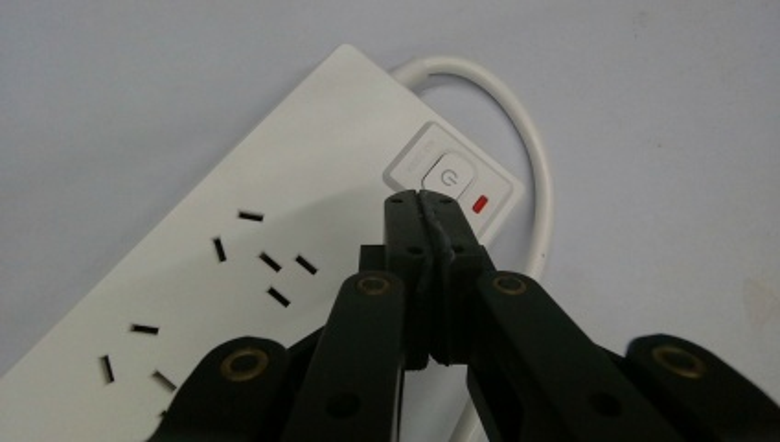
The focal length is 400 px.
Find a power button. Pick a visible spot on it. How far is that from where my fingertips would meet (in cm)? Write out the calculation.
Where the fingertips would meet: at (424, 247), depth: about 11.4 cm
Power button: at (447, 179), depth: about 13.4 cm
Forward = object depth - fingertip depth = 13.4 - 11.4 = 2.0 cm
Right of the fingertips: about 1.0 cm
Down from the fingertips: about -2.1 cm
Straight-line distance = sqrt(forward^2 + right^2 + down^2) = sqrt(2.0^2 + 1.0^2 + (-2.1)^2) = 3.1 cm
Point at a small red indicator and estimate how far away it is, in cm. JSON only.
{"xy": [481, 203], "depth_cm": 13.5}
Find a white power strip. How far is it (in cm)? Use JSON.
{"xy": [234, 271], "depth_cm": 12.2}
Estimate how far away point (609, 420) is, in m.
0.05
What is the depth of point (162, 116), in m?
0.15
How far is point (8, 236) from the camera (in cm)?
13.7
